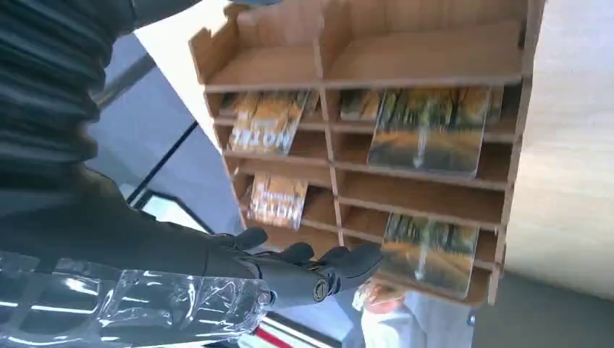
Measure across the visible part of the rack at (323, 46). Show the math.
Actual size ≈ 19.6 cm
Opposite edges: (208, 108), (519, 154)
Size in pixels = √((519 − 208)² + (154 − 108)²) = 314 px
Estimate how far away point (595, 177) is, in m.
0.237
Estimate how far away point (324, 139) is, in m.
0.207
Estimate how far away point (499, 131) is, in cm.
14.2
